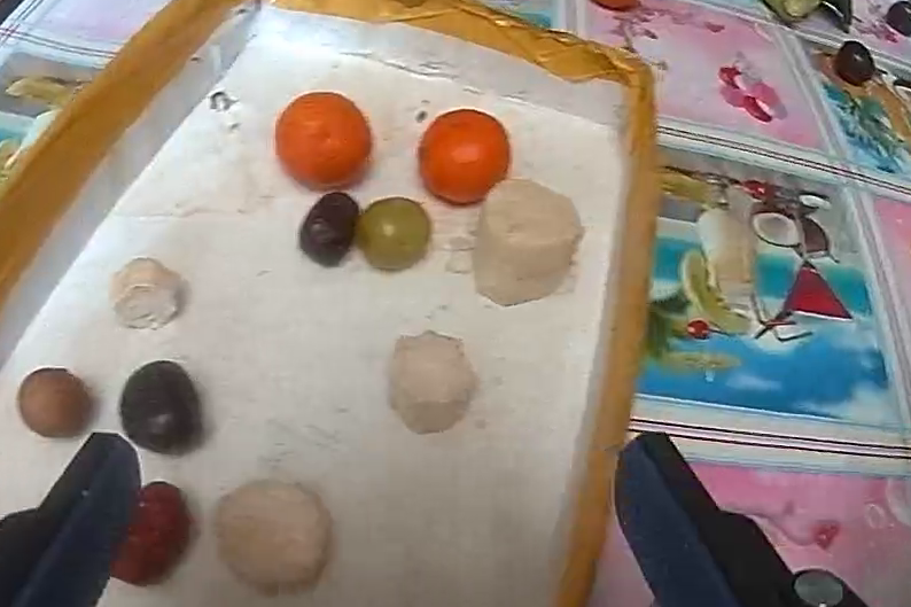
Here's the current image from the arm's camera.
1. Is the brown round fruit at pixel <51, 399>'s center x pixel coordinate less than the green fruit at pixel <395, 228>'s?
yes
2. To protect a centred gripper from the brown round fruit at pixel <51, 399>, on which side should a bumper pad go, left or right?
left
